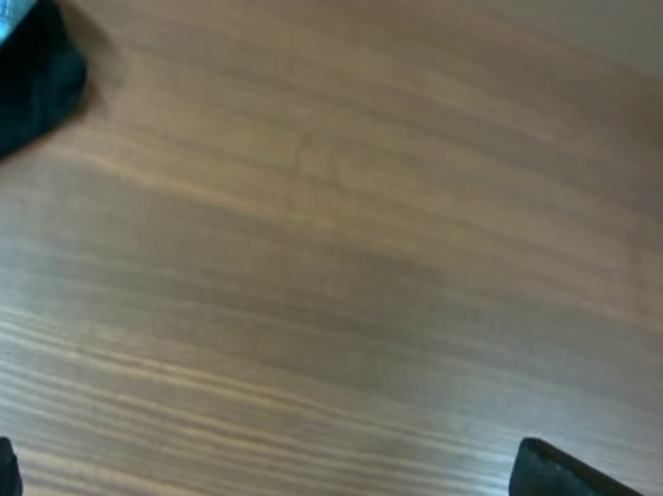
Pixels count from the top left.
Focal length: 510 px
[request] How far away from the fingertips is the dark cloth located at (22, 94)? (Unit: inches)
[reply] 14 in.
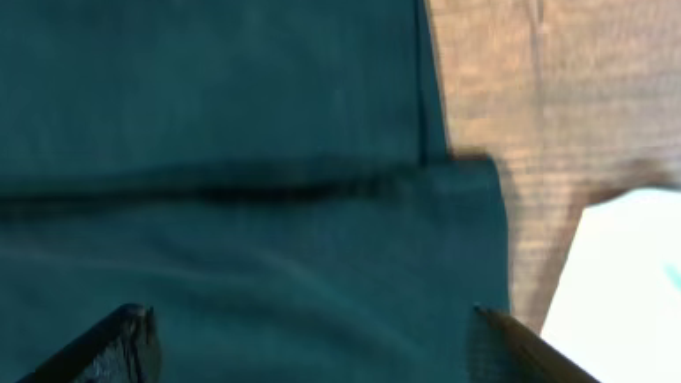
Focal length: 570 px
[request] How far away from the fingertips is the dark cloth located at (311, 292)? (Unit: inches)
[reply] 5 in.
